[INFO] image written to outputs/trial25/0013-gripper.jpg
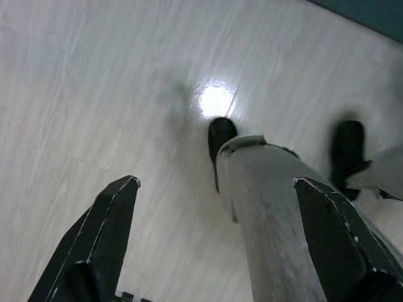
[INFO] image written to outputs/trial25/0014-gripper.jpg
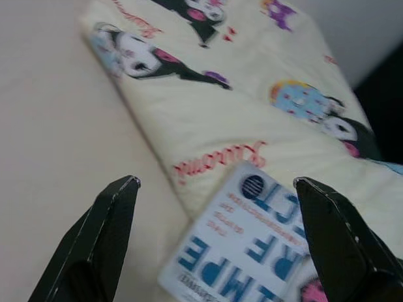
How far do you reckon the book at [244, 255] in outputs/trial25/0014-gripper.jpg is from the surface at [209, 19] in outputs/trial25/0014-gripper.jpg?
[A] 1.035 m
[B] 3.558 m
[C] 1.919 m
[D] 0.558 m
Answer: [D] 0.558 m
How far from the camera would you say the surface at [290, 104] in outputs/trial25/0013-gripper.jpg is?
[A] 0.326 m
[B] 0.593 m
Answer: [B] 0.593 m
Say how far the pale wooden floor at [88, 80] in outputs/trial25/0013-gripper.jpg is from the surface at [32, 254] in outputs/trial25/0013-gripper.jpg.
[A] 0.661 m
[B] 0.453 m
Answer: [B] 0.453 m
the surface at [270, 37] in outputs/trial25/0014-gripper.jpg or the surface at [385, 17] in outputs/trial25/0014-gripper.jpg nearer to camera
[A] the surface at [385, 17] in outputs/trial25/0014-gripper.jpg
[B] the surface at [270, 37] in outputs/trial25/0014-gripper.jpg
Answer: [B] the surface at [270, 37] in outputs/trial25/0014-gripper.jpg
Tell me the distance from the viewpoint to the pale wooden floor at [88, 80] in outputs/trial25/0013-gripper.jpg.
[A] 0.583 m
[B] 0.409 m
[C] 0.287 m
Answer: [A] 0.583 m
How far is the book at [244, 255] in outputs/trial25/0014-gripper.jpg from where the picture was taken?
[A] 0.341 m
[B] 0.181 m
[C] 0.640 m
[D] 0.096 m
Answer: [A] 0.341 m
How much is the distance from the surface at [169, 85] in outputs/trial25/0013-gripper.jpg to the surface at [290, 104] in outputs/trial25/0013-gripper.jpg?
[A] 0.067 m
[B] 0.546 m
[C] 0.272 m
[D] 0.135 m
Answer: [C] 0.272 m
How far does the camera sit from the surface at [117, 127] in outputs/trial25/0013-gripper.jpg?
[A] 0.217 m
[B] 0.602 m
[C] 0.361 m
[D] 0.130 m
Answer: [B] 0.602 m
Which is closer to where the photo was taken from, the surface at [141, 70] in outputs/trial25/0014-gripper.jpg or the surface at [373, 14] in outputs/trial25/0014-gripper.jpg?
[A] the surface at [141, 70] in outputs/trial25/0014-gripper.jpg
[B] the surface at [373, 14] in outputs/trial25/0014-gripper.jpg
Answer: [A] the surface at [141, 70] in outputs/trial25/0014-gripper.jpg
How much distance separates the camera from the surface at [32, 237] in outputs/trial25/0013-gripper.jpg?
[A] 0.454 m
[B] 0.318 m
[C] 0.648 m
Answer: [C] 0.648 m
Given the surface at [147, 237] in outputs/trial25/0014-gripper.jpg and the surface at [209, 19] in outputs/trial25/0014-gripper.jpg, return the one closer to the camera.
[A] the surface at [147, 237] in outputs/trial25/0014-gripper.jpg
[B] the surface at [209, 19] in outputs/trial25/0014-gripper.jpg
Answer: [A] the surface at [147, 237] in outputs/trial25/0014-gripper.jpg
